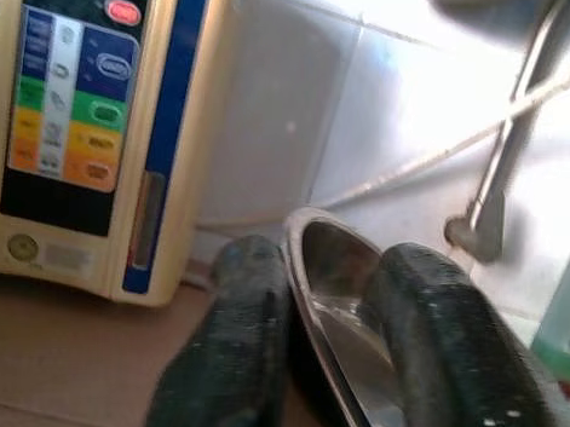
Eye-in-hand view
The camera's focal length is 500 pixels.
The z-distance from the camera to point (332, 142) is 49.4 centimeters.
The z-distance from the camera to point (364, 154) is 49.6 centimeters.
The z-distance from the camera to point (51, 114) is 31.3 centimeters.
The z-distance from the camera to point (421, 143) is 49.5 centimeters.
